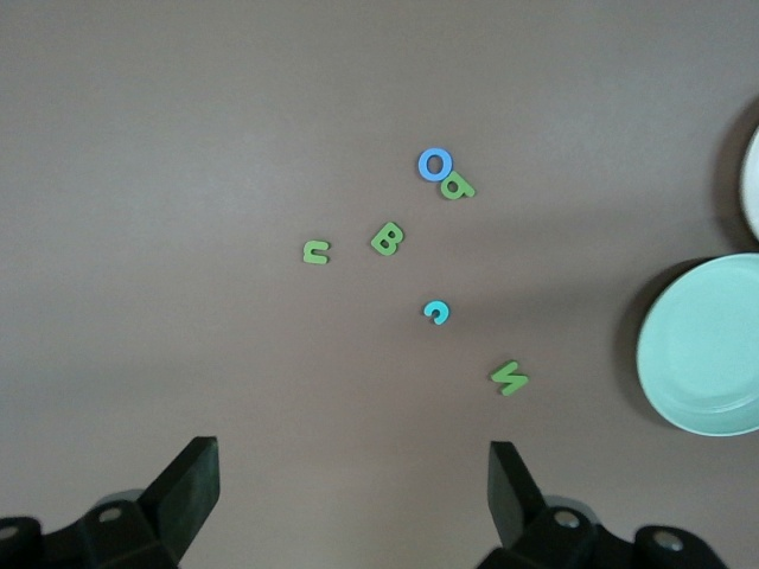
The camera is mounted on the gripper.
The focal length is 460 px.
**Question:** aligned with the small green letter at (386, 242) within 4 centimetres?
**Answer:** No.

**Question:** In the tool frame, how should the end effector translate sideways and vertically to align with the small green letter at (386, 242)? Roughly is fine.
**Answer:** It's 0.01 metres right and 0.08 metres up.

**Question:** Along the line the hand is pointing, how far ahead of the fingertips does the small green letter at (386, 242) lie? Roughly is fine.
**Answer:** Still 0.32 metres.

